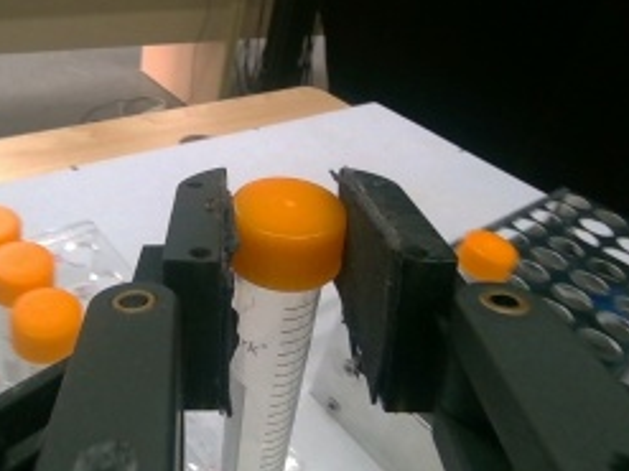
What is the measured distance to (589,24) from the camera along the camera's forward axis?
3.480 feet

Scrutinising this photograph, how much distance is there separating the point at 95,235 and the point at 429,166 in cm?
39.4

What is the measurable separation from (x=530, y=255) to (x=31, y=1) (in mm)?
1488

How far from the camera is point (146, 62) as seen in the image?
7.453 feet

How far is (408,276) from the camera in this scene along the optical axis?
0.067 metres

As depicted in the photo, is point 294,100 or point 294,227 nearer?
point 294,227

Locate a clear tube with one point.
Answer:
[266, 337]

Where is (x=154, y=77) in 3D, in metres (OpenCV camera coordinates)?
(-0.685, -0.677, 2.266)

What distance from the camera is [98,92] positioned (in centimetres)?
204.0

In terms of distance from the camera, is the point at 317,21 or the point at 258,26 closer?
the point at 317,21

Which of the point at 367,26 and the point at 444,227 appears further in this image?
the point at 367,26

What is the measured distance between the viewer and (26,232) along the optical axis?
346 millimetres

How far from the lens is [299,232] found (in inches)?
3.36

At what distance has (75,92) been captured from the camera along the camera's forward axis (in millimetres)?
1995

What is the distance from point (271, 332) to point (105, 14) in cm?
167.6

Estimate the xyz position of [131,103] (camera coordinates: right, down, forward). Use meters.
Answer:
(-0.707, -0.512, 2.038)

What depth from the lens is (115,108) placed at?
6.456 ft

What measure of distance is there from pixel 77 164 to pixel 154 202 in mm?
106
